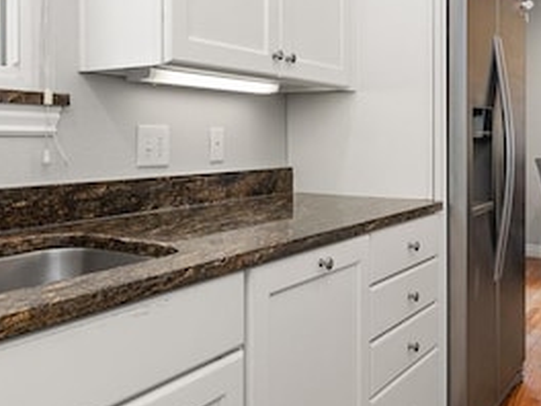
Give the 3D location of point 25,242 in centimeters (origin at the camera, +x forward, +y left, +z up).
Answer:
(146, 54, -8)

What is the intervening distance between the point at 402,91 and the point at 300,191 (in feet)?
1.90

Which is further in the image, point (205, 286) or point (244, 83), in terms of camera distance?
point (244, 83)

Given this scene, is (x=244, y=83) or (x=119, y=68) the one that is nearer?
(x=119, y=68)

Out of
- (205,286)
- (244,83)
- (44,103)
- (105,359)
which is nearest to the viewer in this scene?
(105,359)

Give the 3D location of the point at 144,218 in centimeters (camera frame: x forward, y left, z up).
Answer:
(183, 35, -4)

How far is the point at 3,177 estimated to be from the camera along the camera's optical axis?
5.16 ft

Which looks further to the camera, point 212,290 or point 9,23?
point 9,23

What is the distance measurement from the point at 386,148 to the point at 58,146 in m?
1.13

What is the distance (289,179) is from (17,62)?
3.78 ft

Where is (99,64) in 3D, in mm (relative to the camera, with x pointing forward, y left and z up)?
(1700, 456, 375)

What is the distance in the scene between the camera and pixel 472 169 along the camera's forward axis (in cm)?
224

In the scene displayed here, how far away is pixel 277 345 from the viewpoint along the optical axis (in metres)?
1.43

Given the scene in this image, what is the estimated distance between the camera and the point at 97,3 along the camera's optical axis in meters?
1.68

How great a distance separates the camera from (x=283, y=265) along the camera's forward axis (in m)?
1.43

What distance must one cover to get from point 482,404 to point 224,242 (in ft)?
5.04

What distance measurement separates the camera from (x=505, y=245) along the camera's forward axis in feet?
8.17

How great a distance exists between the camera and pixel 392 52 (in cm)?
223

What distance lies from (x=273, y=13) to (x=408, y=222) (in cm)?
77

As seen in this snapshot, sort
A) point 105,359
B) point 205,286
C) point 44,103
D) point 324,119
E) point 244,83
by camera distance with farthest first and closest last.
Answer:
point 324,119, point 244,83, point 44,103, point 205,286, point 105,359

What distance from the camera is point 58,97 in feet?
5.43

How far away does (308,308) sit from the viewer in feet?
5.01

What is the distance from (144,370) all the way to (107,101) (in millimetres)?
959
